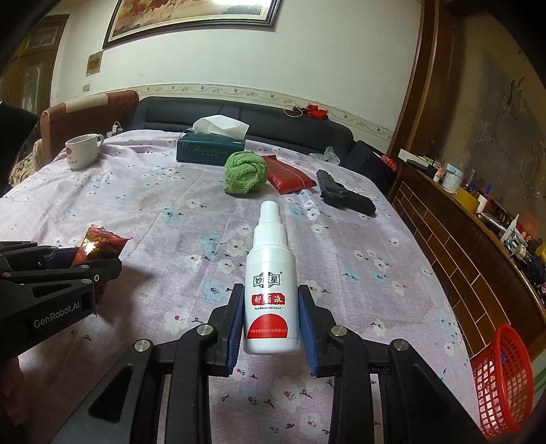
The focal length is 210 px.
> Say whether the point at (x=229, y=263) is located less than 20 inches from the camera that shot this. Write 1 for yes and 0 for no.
1
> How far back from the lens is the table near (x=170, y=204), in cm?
about 27 centimeters
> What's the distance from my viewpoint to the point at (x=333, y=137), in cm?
about 132 centimeters
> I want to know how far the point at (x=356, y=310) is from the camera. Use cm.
about 19 centimeters
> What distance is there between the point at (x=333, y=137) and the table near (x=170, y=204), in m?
about 1.37 meters
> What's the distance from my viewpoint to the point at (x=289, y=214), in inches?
about 12 inches
